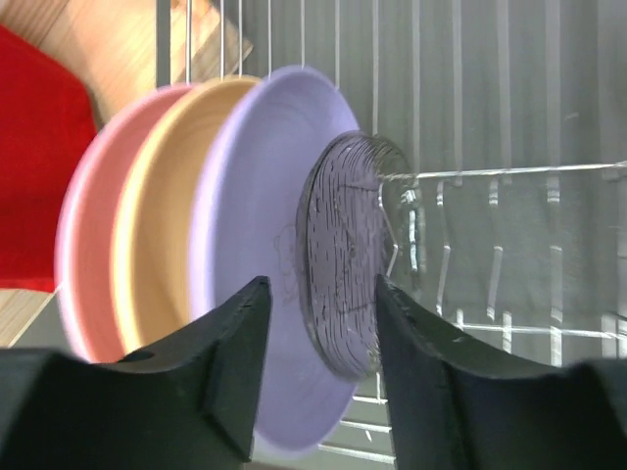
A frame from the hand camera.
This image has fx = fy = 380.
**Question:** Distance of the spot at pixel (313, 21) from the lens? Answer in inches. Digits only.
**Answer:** 13

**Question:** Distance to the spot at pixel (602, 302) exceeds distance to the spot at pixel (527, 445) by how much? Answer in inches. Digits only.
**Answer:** 9

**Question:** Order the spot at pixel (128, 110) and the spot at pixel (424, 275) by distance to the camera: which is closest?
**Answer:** spot at pixel (128, 110)

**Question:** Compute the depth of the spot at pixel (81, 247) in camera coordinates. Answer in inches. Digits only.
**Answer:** 6

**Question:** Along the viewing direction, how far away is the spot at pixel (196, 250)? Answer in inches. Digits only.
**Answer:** 5

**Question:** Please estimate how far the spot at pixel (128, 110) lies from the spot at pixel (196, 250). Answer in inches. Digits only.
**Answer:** 4

